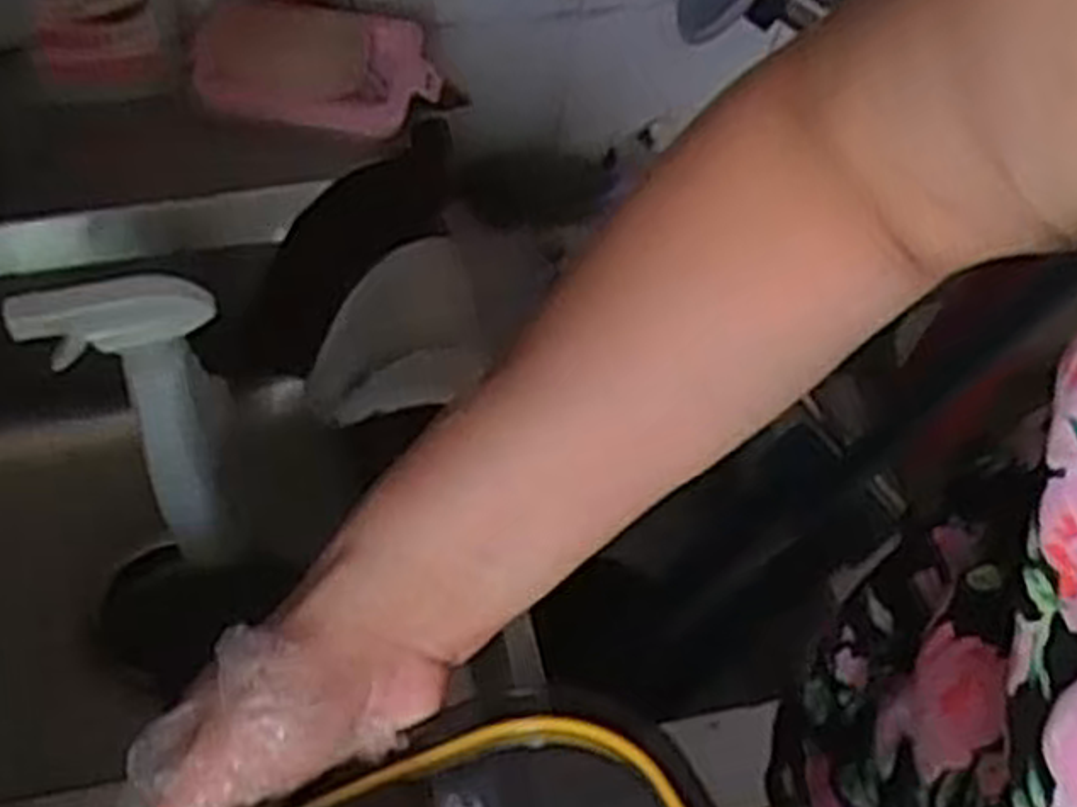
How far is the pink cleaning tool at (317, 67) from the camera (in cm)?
75.7
